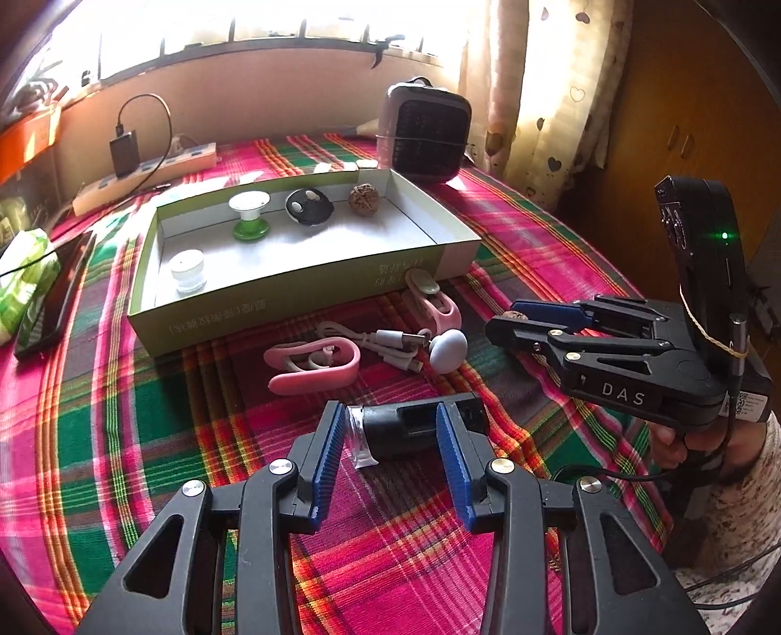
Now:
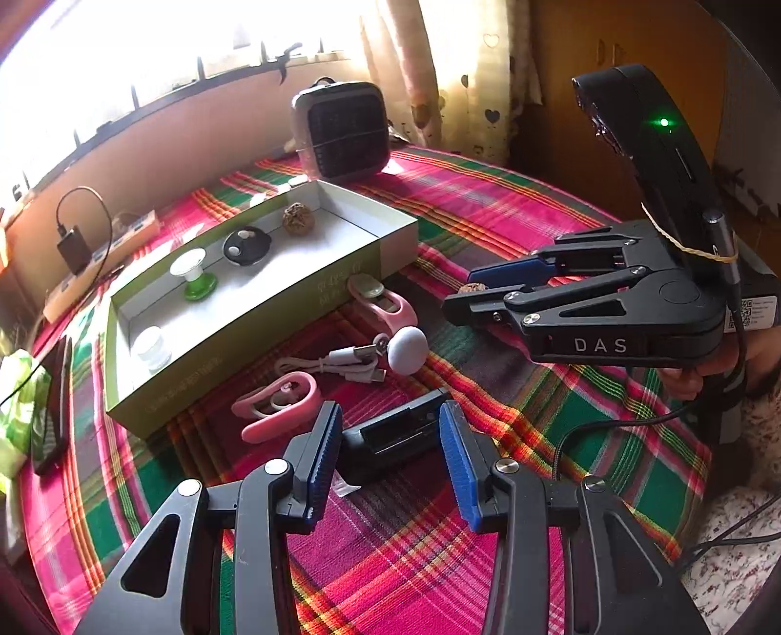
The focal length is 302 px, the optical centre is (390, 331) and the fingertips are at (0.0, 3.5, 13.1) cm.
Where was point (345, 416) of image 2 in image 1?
[375, 393]
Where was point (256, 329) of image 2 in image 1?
[307, 287]
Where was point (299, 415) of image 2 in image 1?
[337, 379]
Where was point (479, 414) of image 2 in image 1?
[494, 427]
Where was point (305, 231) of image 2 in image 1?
[368, 213]
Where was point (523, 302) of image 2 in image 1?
[566, 340]
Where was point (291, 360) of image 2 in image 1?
[336, 326]
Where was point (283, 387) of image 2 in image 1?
[326, 348]
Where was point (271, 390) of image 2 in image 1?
[313, 347]
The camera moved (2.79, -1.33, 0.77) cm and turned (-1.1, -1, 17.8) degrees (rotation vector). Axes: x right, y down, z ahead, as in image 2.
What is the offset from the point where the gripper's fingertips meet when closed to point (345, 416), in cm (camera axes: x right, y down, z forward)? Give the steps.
In image 1: (375, 393)
Lens distortion: small
Corrected for the turn = (375, 393) rotated by (1.1, 1, -17.8) degrees = (399, 388)
Disparity in x = 399 - 345 = 54 px
Pixels from centre = 399 - 390 = 9 px
Depth = (focal length · move right - pixels from centre · move ahead) / disparity = (302 · 2.79 - 9 · 0.77) / 54 = (842.58 - 6.93) / 54 = 835.65 / 54 = 15.5 cm
Right of the camera ≈ -2.4 cm
Down from the camera ≈ 4.5 cm
Offset = (right, down, depth) - fingertips = (-2.4, 4.5, 15.5) - (0.0, 3.5, 13.1) = (-2.4, 1.0, 2.4) cm
Is that point where the fingertips would close? no
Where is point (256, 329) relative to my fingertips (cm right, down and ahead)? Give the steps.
In image 1: (307, 287)
Lens distortion: too large to triangulate
Depth ≈ 16.0 cm
Right of the camera ≈ -7.6 cm
Down from the camera ≈ -0.1 cm
Offset = (right, down, depth) - fingertips = (-7.6, -0.1, 16.0) - (0.0, 3.5, 13.1) = (-7.6, -3.6, 2.9) cm
Is that point where the fingertips would close? no
